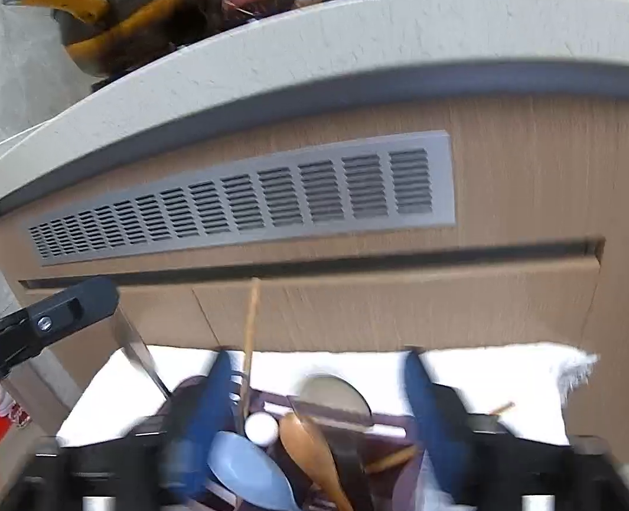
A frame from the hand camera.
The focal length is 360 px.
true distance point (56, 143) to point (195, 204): 18cm
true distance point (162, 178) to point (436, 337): 32cm
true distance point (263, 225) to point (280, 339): 15cm
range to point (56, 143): 31cm
